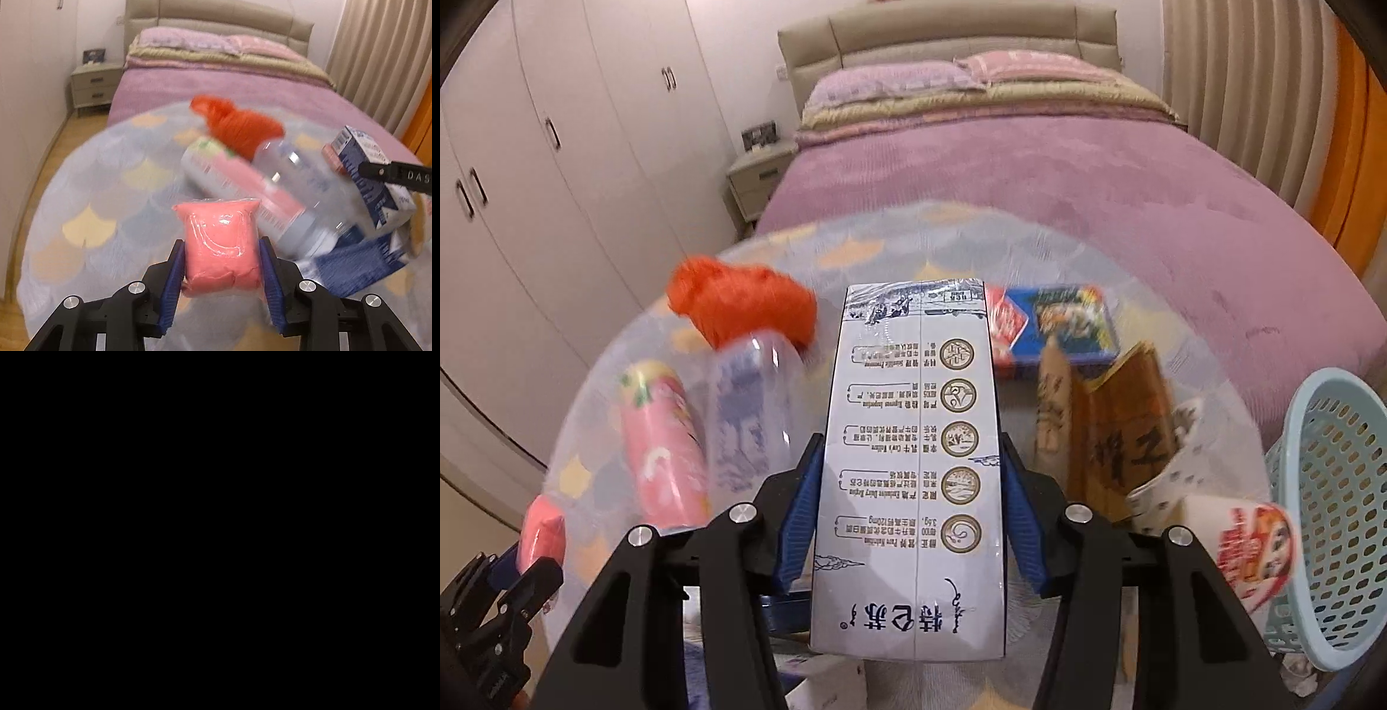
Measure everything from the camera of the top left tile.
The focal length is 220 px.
how much further is the spot at pixel x=399, y=255 than the pink plastic-wrapped packet near x=220, y=243 from the cam
Roughly is fine.
=> 3 centimetres
depth from camera for the spot at pixel x=373, y=30
Roughly is fine.
=> 155 centimetres
Work out how far the spot at pixel x=287, y=169 is from the camera's viewpoint. Roughly is fine.
=> 25 centimetres
